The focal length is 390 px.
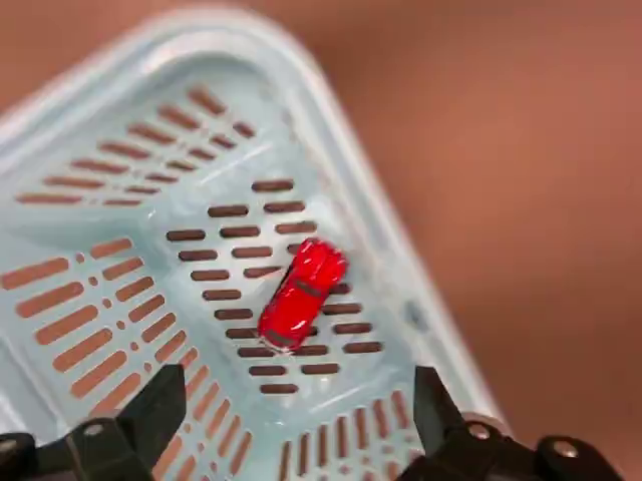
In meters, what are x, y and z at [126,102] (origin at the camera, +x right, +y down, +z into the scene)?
(-0.093, -0.068, 0.184)

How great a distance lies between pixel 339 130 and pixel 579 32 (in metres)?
0.296

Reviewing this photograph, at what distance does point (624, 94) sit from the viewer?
0.332 m

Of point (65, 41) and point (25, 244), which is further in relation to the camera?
point (65, 41)

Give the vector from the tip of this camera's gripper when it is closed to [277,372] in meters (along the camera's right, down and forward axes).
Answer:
(-0.035, 0.070, 0.215)

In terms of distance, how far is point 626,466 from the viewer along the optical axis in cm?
38.7

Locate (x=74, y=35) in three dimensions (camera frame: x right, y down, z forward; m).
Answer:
(-0.222, -0.188, 0.345)

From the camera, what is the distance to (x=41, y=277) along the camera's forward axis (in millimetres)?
263

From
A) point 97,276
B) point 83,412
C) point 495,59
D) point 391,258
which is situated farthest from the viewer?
point 495,59

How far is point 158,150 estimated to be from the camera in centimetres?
26.0

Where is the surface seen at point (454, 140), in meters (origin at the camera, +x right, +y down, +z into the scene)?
(0.117, -0.094, 0.345)

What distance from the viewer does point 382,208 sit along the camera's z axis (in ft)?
0.556

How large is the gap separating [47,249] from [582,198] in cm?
43.8

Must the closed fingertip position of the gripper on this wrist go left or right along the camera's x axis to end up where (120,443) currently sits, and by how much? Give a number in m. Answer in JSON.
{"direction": "left", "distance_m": 0.039}

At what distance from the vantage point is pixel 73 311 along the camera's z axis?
27.7 cm

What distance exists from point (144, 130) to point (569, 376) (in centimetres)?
42.1

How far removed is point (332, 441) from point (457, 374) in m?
0.204

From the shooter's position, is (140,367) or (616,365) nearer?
(140,367)

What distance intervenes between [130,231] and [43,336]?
0.426 ft

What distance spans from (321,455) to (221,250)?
20.1cm

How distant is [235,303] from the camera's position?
36.1 cm

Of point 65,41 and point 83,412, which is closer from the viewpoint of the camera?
point 83,412

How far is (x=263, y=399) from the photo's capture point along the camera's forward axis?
1.234ft

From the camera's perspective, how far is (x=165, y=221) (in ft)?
1.178

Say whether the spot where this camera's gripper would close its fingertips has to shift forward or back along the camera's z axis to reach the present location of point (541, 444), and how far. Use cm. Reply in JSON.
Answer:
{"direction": "back", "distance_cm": 6.2}

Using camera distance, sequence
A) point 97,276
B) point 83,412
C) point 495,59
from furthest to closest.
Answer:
point 495,59
point 97,276
point 83,412

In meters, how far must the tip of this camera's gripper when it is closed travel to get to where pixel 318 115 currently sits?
0.107
